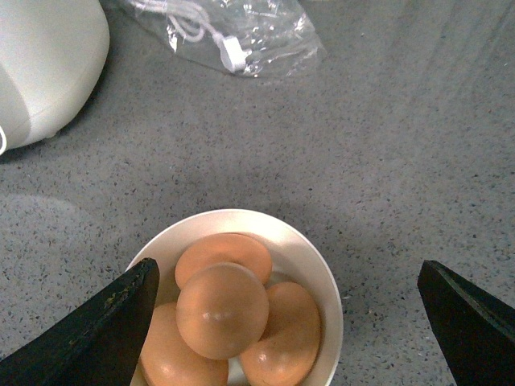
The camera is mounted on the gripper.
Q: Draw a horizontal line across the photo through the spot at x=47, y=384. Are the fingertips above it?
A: yes
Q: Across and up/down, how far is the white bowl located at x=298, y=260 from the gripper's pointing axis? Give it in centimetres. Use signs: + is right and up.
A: 1.5, -5.5
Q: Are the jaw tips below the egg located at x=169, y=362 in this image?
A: no
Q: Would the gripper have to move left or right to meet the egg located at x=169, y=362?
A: left
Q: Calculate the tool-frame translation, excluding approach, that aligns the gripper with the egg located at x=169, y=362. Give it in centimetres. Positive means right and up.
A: -5.0, -7.2
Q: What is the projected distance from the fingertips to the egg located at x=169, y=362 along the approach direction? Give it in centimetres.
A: 1.5
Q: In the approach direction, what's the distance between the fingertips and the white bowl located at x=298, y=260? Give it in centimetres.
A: 6.6
